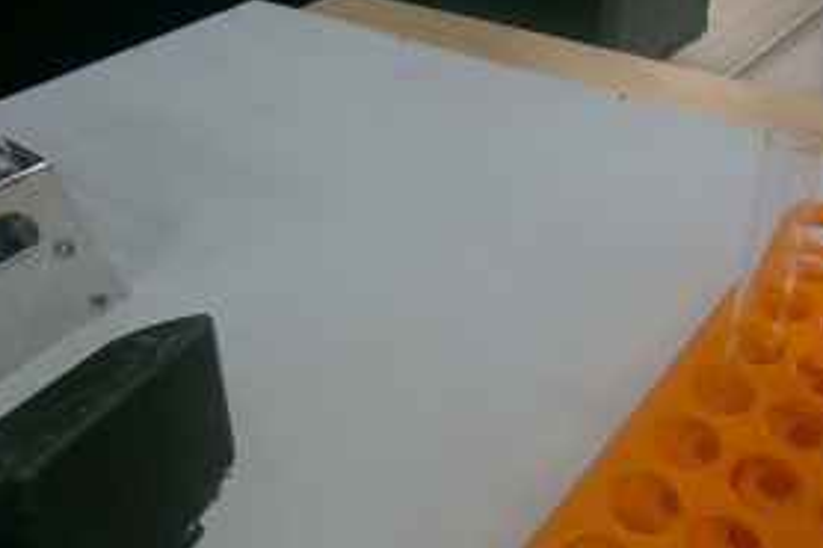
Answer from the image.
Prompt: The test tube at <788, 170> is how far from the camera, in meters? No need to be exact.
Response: ~0.16 m.

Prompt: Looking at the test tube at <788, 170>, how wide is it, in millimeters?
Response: ~14 mm.

